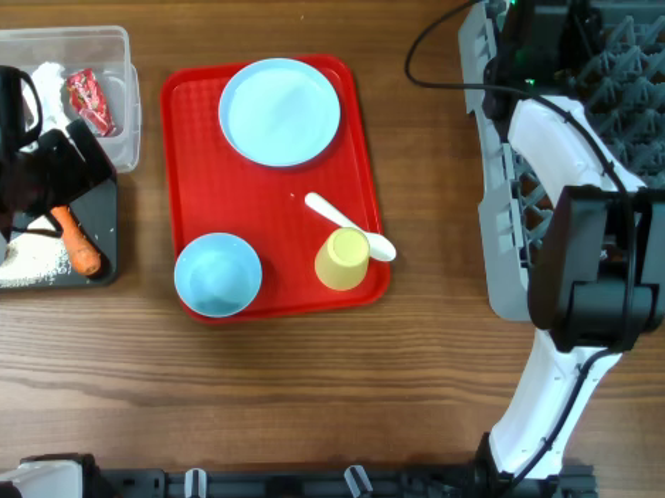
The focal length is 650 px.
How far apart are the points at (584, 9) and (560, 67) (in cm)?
7.0
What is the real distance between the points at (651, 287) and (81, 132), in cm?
54.4
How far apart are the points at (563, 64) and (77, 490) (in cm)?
75.0
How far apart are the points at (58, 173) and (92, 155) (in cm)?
4.0
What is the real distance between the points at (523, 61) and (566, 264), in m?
0.29
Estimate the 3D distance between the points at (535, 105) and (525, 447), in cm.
34.2
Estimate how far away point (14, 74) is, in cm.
55.1
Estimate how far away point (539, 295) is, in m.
0.56
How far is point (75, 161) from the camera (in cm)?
64.5
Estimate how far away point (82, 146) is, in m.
0.66
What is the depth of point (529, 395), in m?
0.62
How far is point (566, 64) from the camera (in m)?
0.80
